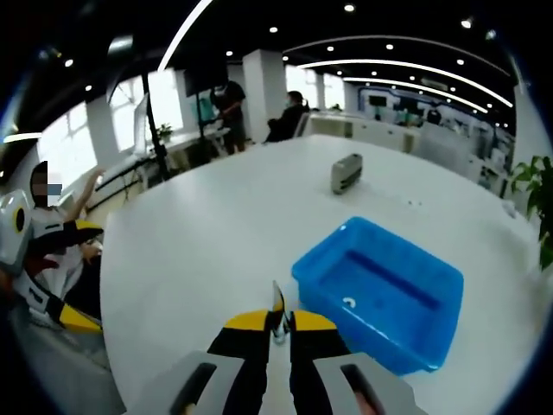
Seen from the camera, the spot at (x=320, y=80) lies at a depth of 432.8 cm.
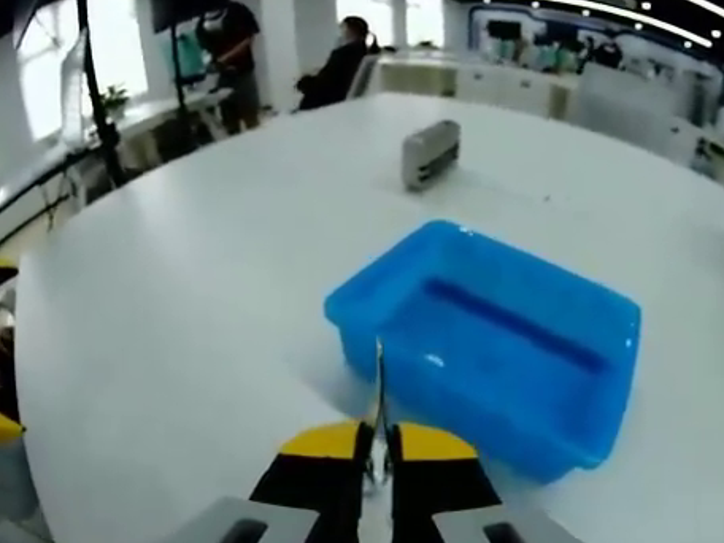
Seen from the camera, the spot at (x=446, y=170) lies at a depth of 46.0 cm.
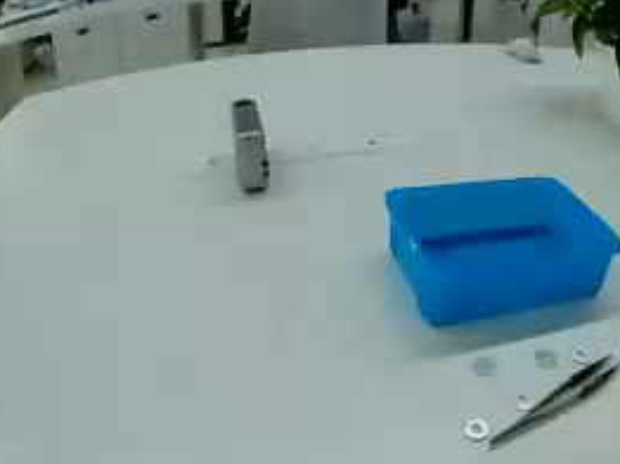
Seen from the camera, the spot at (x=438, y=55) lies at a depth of 102.4 cm.
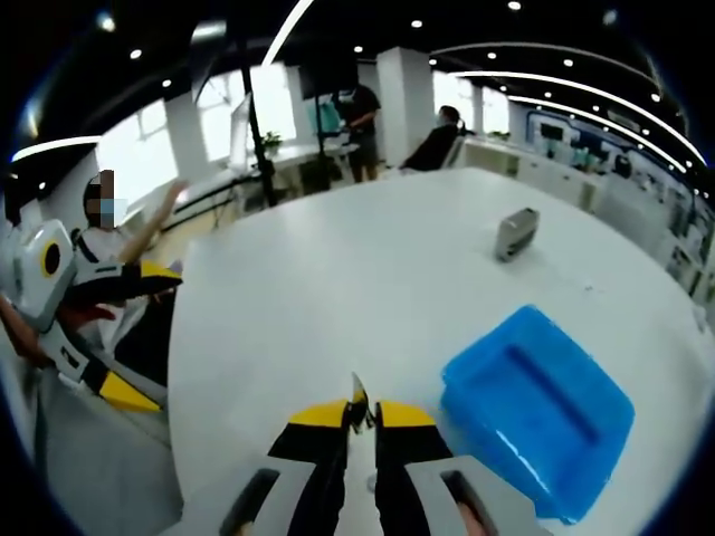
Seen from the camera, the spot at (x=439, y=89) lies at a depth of 337.7 cm.
